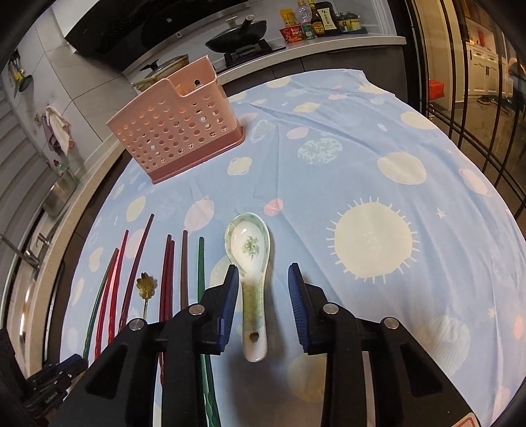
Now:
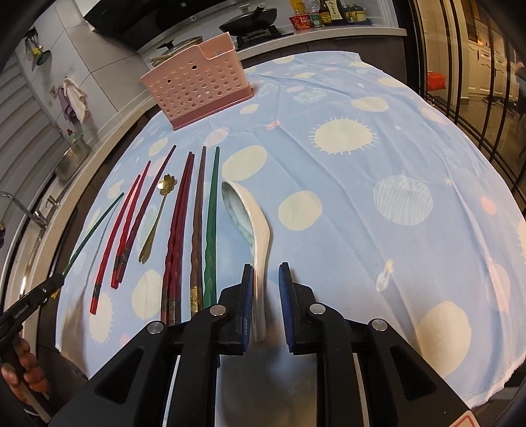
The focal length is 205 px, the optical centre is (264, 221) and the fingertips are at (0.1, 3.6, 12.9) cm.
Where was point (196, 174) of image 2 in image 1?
[179, 281]
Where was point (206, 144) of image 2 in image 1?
[187, 226]
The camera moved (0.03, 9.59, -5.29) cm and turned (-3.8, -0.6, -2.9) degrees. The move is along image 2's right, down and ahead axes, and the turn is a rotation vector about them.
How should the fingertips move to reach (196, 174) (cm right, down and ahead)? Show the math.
Match in image 1: (179, 281)
Lens distortion: too large to triangulate
Estimated depth ≈ 22.9 cm
Right of the camera ≈ -8.0 cm
Down from the camera ≈ -5.5 cm
Offset = (right, down, depth) − fingertips = (-8.0, -5.5, 22.9) − (0.1, 3.6, 12.9) = (-8.1, -9.1, 10.0) cm
If I closed now, would that point be between the fingertips? no
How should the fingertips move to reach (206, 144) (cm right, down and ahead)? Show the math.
Match in image 1: (187, 226)
Lens distortion: too large to triangulate
Estimated depth ≈ 26.7 cm
Right of the camera ≈ -8.2 cm
Down from the camera ≈ -10.8 cm
Offset = (right, down, depth) − fingertips = (-8.2, -10.8, 26.7) − (0.1, 3.6, 12.9) = (-8.3, -14.4, 13.8) cm
If I closed now, would that point be between the fingertips? no
